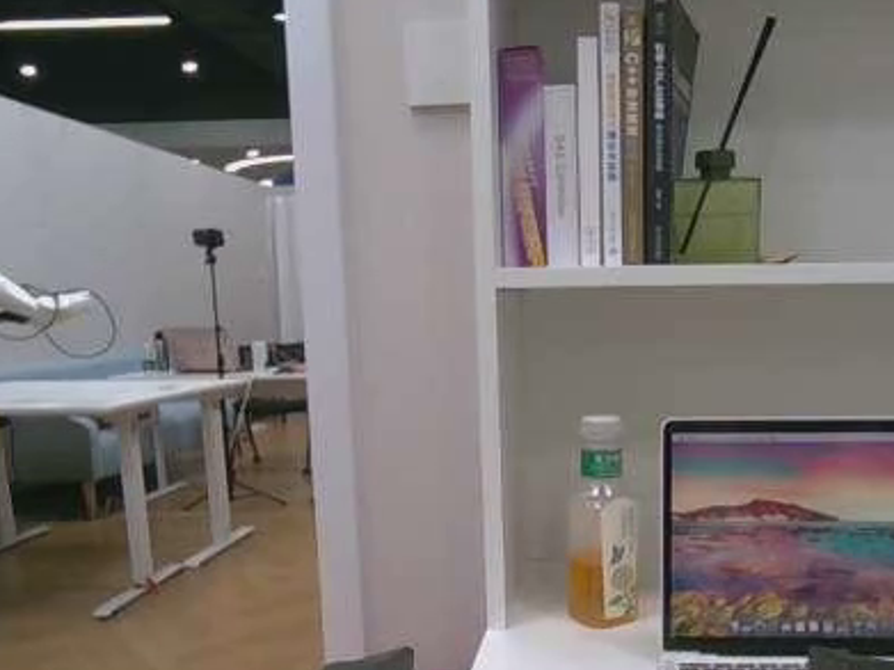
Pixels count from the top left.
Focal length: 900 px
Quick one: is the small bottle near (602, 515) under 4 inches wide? Yes.
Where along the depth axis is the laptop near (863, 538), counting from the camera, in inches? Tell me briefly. The camera is separated from the laptop near (863, 538) by 30.1 inches.
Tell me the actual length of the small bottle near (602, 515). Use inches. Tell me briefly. Along its longest axis, the small bottle near (602, 515) measures 8.0 inches.
